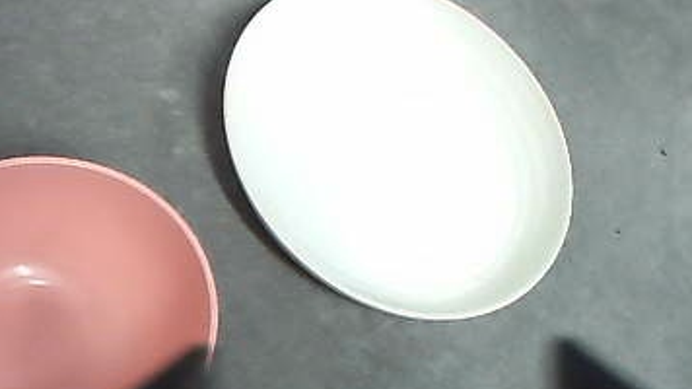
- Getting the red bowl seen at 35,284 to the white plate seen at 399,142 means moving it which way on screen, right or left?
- right
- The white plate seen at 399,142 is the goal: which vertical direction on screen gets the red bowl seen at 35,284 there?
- up
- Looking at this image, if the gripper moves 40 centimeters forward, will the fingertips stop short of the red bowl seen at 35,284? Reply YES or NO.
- NO
